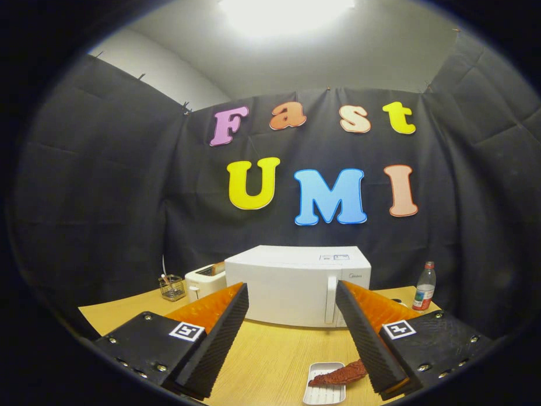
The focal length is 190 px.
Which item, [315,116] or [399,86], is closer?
[315,116]

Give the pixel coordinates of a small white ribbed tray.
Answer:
(324, 394)

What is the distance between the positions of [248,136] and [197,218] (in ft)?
2.102

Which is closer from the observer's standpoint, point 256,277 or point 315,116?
point 256,277

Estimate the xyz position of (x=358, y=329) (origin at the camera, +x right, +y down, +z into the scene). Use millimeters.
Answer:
(49, 86, 79)

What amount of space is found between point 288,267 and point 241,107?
1239mm

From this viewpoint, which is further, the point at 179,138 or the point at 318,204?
the point at 179,138

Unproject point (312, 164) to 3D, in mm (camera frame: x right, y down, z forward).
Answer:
(215, -232, 954)

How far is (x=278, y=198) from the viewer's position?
3.172 feet

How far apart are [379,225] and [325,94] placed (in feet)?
3.287

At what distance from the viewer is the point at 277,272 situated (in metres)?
0.458

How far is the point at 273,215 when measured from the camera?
95.6 cm

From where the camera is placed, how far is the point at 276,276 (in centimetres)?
45.8

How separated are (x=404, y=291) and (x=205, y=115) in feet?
5.557

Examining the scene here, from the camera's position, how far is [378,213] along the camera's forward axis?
804 mm

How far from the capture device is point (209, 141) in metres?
1.178

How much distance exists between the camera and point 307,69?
68.89 inches

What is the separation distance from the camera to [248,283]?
48.5 cm

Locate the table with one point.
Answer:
(271, 359)
